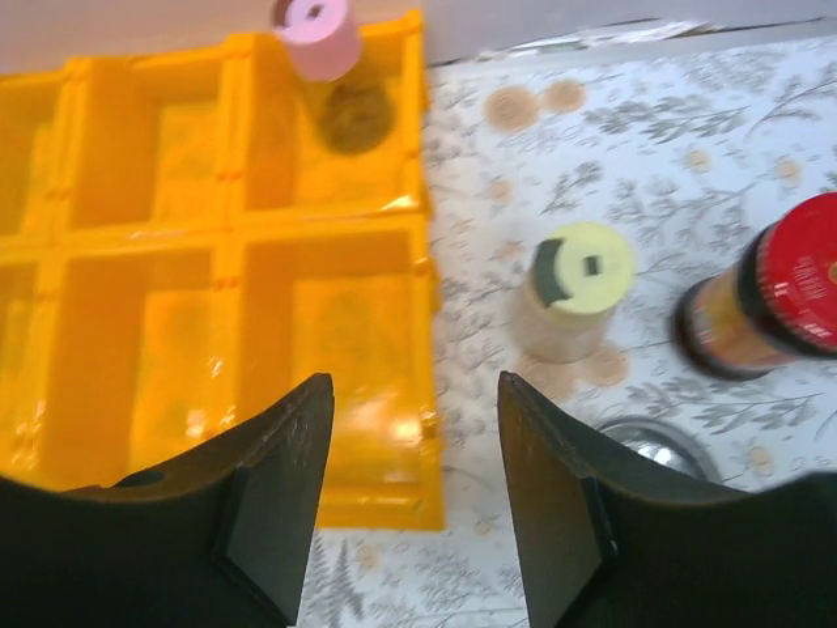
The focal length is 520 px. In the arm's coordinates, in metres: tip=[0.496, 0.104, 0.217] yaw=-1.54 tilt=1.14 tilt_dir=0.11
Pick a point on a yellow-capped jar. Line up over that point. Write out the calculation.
Yellow-capped jar: pixel (576, 288)
Spot straight below the gripper: (466, 425)
Error right in the image ~ 0.061 m
Error up in the image ~ 0.057 m
Image right, in the arm's axes = (cos(yaw), sin(yaw)) = (cos(-1.54), sin(-1.54)) = (0.031, -1.000)
Image up, in the arm's axes = (-sin(yaw), cos(yaw)) = (1.000, 0.031)
Move = error right * image right + error up * image up = 0.061 * (0.031, -1.000) + 0.057 * (1.000, 0.031) = (0.059, -0.059) m
Goal = tip + move = (0.496, 0.104) + (0.059, -0.059) = (0.555, 0.045) m
Length of the move = sqrt(0.059**2 + (-0.059)**2) = 0.083 m
Already lined up (within 0.02 m)? 0.083 >= 0.02, so no
